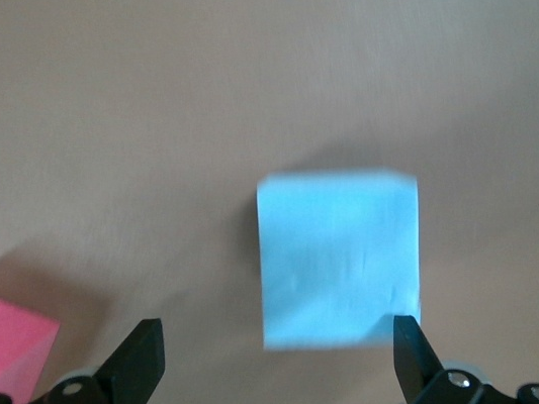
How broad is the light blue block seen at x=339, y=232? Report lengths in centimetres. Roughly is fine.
~6 centimetres
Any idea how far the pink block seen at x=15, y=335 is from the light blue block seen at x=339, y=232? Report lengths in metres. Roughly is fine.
~0.18 metres
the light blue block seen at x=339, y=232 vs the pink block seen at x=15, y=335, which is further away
the pink block
